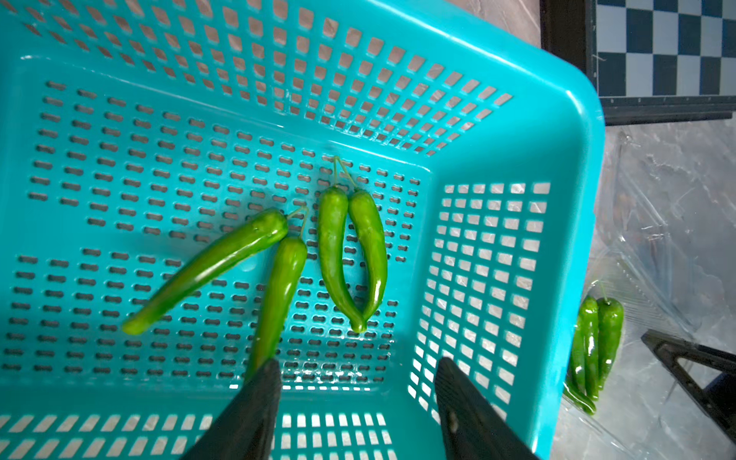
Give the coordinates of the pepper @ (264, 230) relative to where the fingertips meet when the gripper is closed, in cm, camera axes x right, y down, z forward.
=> (-6.4, -4.8, 7.6)
